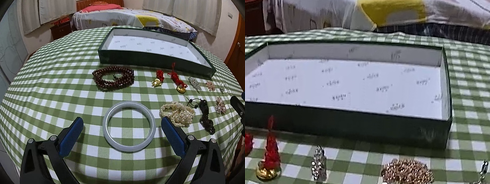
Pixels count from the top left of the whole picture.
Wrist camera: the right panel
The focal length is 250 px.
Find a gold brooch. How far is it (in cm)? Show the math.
Location: (407, 173)
Edges: (380, 174), (432, 174)
Apparent size = 432 - 380 = 52 px
Physical size ≈ 4.4 cm
Depth = focal length * physical size / apparent size = 250 * 4.4 / 52 = 21.2 cm
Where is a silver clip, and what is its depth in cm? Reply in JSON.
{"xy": [319, 165], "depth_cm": 20.0}
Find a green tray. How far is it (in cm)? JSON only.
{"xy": [330, 118], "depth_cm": 23.0}
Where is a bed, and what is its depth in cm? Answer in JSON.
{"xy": [411, 10], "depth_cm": 68.6}
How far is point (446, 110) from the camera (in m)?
0.254
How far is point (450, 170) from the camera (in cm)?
21.8
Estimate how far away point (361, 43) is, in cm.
39.5
